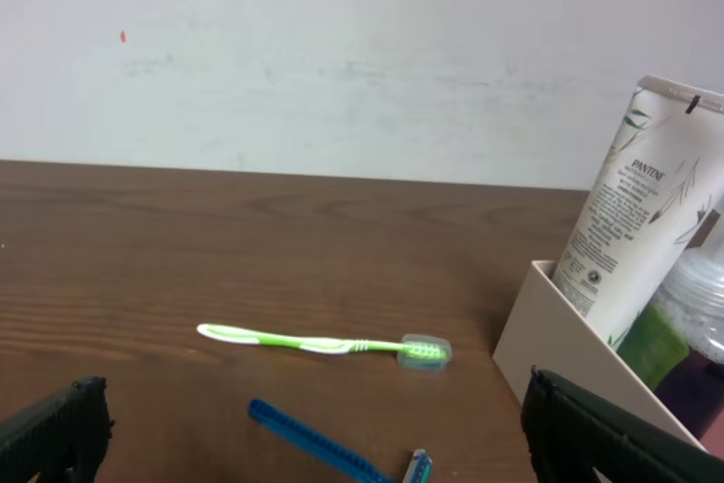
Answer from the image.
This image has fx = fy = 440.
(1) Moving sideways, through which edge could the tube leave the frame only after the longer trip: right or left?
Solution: Left
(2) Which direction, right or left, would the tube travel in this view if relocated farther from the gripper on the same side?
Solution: Right
